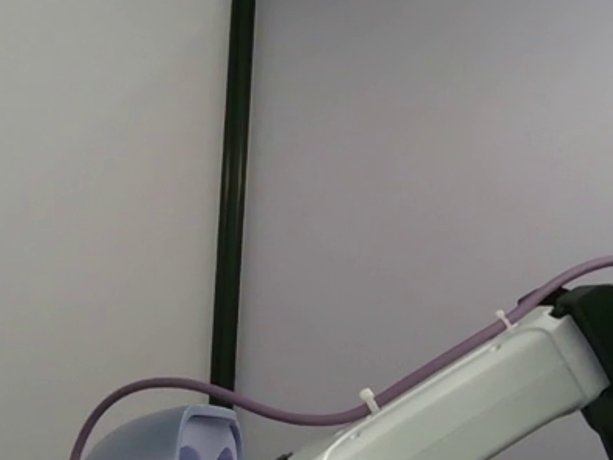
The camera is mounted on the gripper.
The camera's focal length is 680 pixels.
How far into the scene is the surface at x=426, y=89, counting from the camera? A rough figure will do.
Approximately 37 inches.
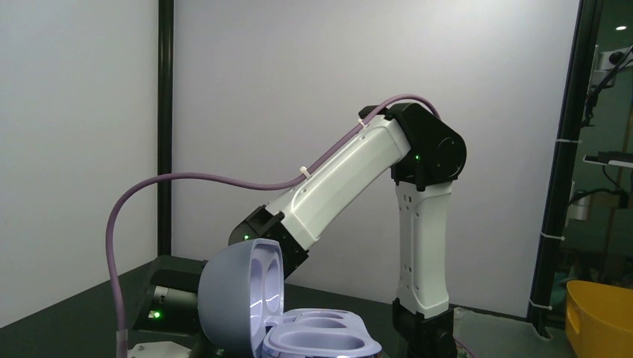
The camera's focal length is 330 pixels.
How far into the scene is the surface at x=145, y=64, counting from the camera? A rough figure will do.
Approximately 35 inches.
